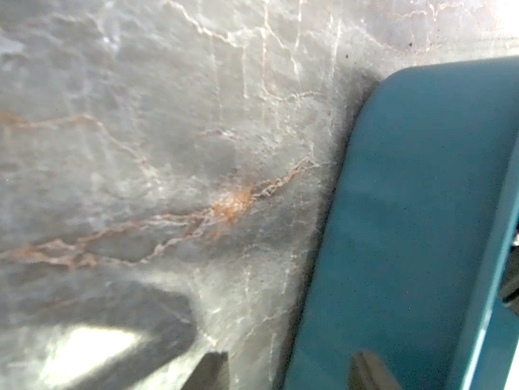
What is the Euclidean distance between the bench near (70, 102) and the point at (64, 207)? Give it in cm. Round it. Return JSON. {"estimate_cm": 2}
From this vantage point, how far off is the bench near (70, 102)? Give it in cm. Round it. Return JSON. {"estimate_cm": 7}
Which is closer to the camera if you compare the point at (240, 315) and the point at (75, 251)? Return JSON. {"estimate": "point at (75, 251)"}
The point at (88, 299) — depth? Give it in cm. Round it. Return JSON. {"estimate_cm": 8}
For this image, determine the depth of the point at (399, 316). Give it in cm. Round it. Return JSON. {"estimate_cm": 10}
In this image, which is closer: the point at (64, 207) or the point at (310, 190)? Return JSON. {"estimate": "point at (64, 207)"}
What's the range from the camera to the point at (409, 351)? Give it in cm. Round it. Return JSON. {"estimate_cm": 9}
